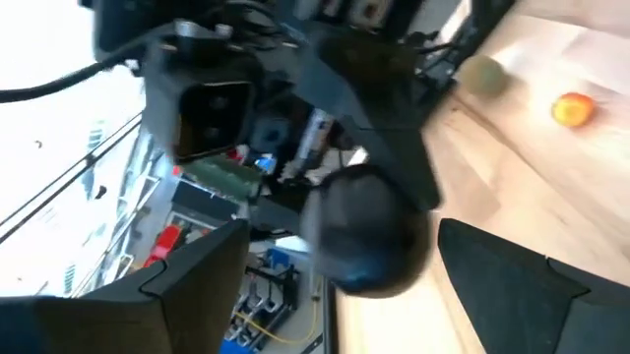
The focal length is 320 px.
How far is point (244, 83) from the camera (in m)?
0.159
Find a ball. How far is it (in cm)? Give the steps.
Position in the image: (369, 231)
Edge pixels: (313, 190), (414, 279)
Size in pixels = √((414 - 313)² + (279 - 190)²) = 135 px
Real size ≈ 5.3 cm
Depth = focal length · real size / size in pixels = 320 · 5.3 / 135 = 12.6 cm
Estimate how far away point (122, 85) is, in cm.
386.4
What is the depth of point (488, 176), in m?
0.377
